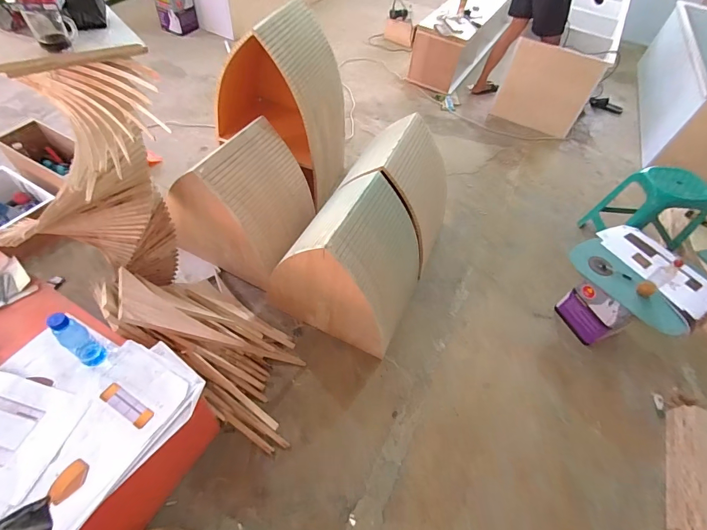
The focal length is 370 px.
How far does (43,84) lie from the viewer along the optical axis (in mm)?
1015

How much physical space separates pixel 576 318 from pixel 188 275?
1.847m

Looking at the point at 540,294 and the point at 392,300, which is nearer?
the point at 392,300

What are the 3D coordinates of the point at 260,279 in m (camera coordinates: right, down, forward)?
(-0.426, 0.066, 1.693)

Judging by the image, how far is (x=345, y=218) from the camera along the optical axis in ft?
4.208

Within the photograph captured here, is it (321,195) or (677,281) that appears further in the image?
(321,195)

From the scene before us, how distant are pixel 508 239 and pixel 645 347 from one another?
78.5 cm

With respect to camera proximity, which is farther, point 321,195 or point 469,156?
point 469,156

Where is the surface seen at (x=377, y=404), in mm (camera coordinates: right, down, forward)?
(98, 561, 1494)

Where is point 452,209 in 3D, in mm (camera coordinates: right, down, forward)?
(572, -319, 2129)

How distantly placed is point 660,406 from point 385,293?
4.149 ft

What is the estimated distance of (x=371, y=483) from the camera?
1327 mm

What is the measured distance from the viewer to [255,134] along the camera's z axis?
1498mm

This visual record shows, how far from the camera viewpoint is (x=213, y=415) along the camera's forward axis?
1.361 meters

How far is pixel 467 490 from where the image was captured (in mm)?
1337

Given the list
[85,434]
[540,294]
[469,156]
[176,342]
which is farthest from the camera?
[469,156]

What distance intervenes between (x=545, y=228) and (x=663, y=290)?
27.57 inches

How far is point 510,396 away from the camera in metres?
1.545

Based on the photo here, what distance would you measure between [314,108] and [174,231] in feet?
2.702

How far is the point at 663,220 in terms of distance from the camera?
2084 mm

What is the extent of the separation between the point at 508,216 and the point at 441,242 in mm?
434

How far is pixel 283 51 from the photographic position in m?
1.500

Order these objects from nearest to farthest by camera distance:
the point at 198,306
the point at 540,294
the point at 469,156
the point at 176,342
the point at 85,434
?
the point at 85,434, the point at 176,342, the point at 198,306, the point at 540,294, the point at 469,156
